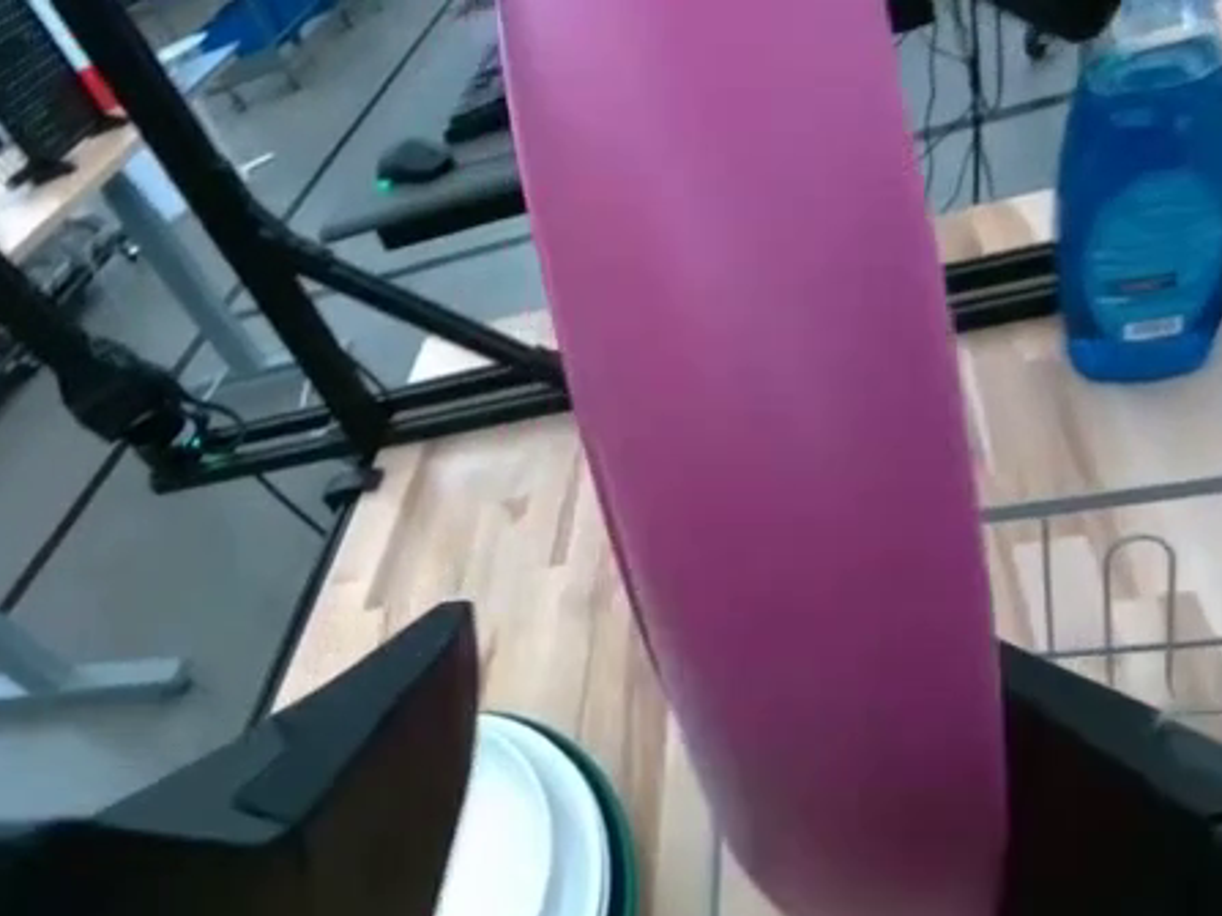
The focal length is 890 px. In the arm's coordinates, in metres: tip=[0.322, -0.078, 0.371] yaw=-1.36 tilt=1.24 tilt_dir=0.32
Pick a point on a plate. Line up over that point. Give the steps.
Plate: at (775, 468)
Going straight down, the gripper lands at: (691, 644)
Offset right in the image: about 0.014 m
Offset up in the image: about -0.024 m, ignoring height (the point only appears above the landing spot because of the viewpoint)
Image right, in the arm's axes = (cos(yaw), sin(yaw)) = (cos(-1.36), sin(-1.36)) = (0.209, -0.978)
Image up, in the arm's axes = (-sin(yaw), cos(yaw)) = (0.978, 0.209)
Move = offset right * image right + offset up * image up = 0.014 * (0.209, -0.978) + (-0.024) * (0.978, 0.209) = (-0.021, -0.019) m
New position = tip + move = (0.322, -0.078) + (-0.021, -0.019) = (0.301, -0.097) m
Length of the move = sqrt((-0.021)^2 + (-0.019)^2) = 0.028 m
Lined up before moving (within 0.02 m)? 0.028 >= 0.02, so no
